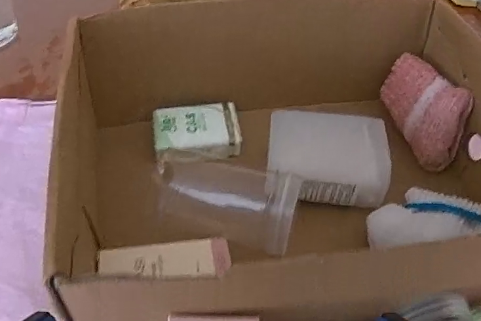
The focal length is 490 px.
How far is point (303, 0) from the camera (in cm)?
33.1
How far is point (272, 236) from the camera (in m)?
0.28
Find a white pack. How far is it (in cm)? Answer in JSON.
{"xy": [327, 155], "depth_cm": 31.8}
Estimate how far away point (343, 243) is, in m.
0.32
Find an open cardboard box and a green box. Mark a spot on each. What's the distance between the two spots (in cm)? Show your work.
Open cardboard box: pixel (354, 293), depth: about 21.0 cm
Green box: pixel (198, 132), depth: about 35.6 cm
Offset across the image: about 11.8 cm
Depth offset = 35.6 - 21.0 = 14.6 cm
Distance = sqrt(offset across the image^2 + depth offset^2) = sqrt(11.8^2 + 14.6^2) = 18.8 cm
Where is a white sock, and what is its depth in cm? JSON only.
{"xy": [432, 217], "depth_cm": 28.8}
